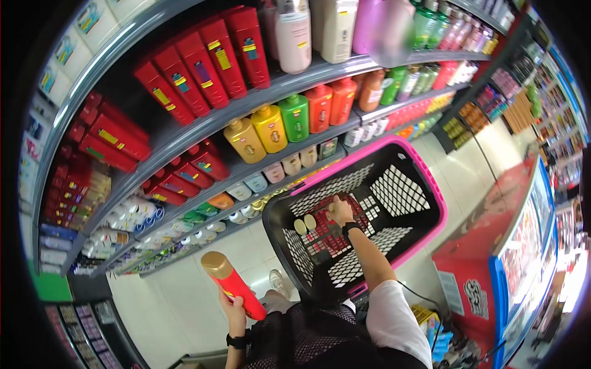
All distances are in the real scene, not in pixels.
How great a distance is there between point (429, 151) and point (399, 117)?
0.86 m

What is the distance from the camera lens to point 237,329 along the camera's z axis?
0.31 metres

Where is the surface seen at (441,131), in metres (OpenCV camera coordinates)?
(1.328, -0.583, 1.452)

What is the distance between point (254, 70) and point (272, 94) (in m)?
0.09

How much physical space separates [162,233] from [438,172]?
2204mm

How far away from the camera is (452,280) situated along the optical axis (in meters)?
0.98

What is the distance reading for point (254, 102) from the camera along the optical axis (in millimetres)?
406

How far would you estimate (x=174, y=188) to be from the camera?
20.77 inches

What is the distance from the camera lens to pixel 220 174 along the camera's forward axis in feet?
2.07

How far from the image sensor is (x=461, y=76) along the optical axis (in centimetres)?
80.4

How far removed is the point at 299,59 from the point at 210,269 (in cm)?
45.3

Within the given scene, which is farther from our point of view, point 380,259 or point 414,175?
point 414,175

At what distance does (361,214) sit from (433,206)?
42.5 centimetres

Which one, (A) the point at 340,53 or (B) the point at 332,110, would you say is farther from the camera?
(B) the point at 332,110

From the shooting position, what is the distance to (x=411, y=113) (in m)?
0.98

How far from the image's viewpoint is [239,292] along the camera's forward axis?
1.024ft

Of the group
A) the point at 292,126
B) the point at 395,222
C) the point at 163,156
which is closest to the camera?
the point at 163,156

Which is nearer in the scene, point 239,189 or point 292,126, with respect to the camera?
point 292,126

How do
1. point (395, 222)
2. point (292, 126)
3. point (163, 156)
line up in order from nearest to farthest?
point (163, 156) < point (292, 126) < point (395, 222)

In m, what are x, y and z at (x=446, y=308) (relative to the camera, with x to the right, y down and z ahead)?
(1.229, 1.044, 1.076)

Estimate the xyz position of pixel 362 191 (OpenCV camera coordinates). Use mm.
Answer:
(294, 5, 987)

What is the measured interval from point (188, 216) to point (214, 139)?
47.4cm

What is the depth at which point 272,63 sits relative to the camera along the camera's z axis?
389mm
